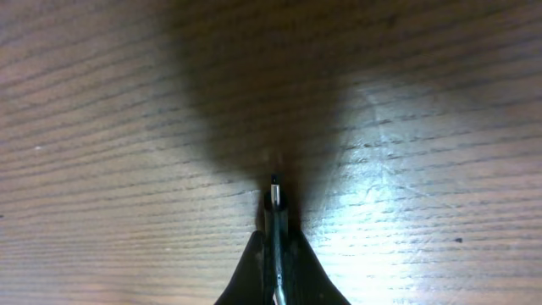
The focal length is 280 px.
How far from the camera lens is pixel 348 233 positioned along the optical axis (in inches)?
3.54

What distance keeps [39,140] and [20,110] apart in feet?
0.034

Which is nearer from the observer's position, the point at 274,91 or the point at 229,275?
the point at 274,91

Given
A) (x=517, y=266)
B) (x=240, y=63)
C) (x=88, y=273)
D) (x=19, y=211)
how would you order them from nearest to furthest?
(x=240, y=63) → (x=517, y=266) → (x=19, y=211) → (x=88, y=273)

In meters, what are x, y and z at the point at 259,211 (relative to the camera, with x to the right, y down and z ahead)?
(-0.003, 0.020, 0.090)

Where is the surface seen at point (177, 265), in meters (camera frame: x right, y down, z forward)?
(-0.039, 0.049, 0.116)

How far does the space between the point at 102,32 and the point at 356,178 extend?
74 millimetres

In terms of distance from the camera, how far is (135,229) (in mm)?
106

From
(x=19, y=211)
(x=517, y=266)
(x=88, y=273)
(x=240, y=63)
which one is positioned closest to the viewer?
(x=240, y=63)

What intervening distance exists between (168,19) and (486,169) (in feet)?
0.278

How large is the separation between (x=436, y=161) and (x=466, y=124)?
0.011 meters

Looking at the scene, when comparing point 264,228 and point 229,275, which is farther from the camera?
point 229,275

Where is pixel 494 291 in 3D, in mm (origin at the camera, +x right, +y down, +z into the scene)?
(80, 50, 97)

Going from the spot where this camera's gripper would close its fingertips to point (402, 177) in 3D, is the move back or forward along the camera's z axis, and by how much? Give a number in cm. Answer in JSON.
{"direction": "back", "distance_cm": 2.1}

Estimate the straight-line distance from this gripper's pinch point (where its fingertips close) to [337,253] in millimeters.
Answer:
25

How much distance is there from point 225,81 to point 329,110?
2.6cm

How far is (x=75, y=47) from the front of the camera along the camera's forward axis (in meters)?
0.066

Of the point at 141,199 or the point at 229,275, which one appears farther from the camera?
the point at 229,275

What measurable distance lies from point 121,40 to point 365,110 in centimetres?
5.9

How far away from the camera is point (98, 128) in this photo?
0.261 feet

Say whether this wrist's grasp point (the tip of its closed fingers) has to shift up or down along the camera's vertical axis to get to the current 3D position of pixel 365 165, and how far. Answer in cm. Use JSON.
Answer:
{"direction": "up", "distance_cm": 3.1}

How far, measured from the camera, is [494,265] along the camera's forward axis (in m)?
0.089

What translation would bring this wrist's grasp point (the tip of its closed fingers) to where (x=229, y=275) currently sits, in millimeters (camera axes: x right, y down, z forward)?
(-16, 18, 21)

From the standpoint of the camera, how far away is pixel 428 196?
0.077 metres

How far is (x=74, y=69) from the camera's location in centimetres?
7.0

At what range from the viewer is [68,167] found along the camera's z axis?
0.299 ft

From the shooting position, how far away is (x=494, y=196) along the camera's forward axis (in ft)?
0.242
